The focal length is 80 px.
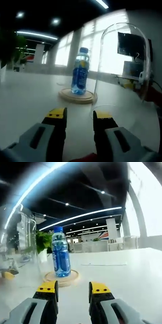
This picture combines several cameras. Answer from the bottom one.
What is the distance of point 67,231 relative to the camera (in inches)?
204.25

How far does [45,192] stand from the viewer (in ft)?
6.949

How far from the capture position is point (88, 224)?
5083 mm

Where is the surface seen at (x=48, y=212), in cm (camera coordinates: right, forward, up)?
(-169.9, 353.0, 160.3)

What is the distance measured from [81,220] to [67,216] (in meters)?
0.959

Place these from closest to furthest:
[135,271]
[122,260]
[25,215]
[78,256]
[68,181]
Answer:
1. [25,215]
2. [135,271]
3. [122,260]
4. [78,256]
5. [68,181]

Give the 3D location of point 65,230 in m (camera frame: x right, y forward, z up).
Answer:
(-1.075, 5.203, 0.889)

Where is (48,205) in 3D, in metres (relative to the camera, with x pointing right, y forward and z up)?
(-1.431, 2.918, 1.741)

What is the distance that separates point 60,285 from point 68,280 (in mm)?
36

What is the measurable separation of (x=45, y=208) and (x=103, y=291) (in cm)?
384.9

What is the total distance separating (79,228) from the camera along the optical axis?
5.138 meters

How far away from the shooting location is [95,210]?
3877 millimetres

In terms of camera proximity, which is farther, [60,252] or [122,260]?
[122,260]

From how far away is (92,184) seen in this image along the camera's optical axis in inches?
82.19

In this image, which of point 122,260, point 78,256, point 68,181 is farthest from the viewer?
point 68,181

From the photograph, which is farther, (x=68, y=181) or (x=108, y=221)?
(x=108, y=221)

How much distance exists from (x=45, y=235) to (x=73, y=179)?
2338 mm

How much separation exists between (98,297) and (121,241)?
3.401m

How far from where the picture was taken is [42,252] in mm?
648

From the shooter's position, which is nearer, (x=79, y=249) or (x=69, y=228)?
(x=79, y=249)

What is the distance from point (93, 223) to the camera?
5.158 m

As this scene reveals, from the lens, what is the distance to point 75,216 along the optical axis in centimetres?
424.2

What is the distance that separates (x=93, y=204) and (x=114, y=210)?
148.5 cm
